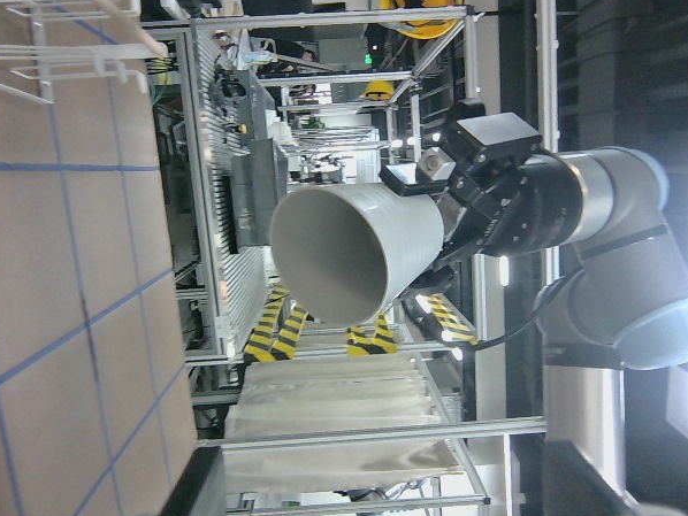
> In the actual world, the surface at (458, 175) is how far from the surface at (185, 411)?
107.8 cm.
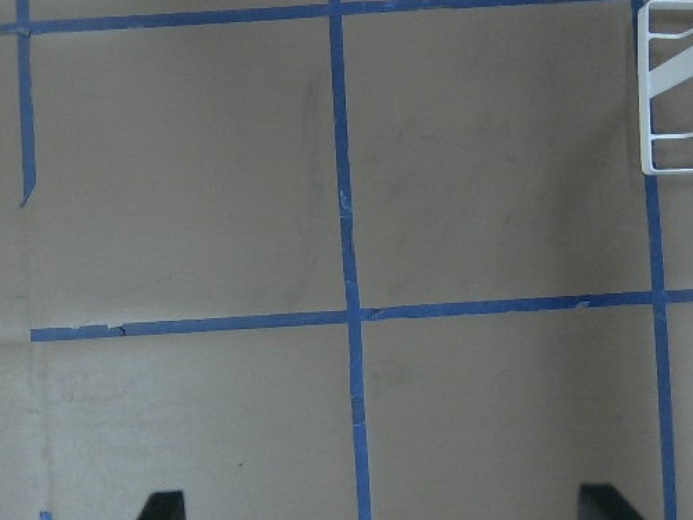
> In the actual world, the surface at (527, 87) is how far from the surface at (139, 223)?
32.0 cm.
